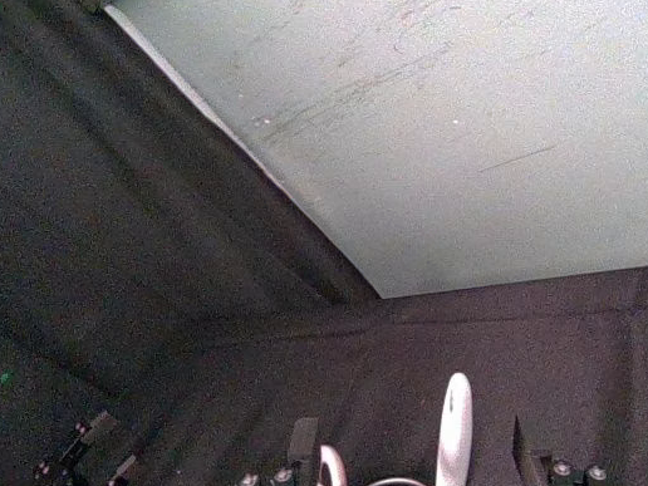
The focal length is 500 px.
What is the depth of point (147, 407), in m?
0.782
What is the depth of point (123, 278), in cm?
90.5
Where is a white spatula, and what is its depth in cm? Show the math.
Pixel: (457, 405)
Edge pixels: (439, 451), (470, 454)
Size in pixels = √((470 - 439)² + (454 - 451)²) = 31 px
Actual size ≈ 1.1 cm
Distance = focal length · actual size / size in pixels = 500 · 1.1 / 31 = 17.7 cm
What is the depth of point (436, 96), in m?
0.704
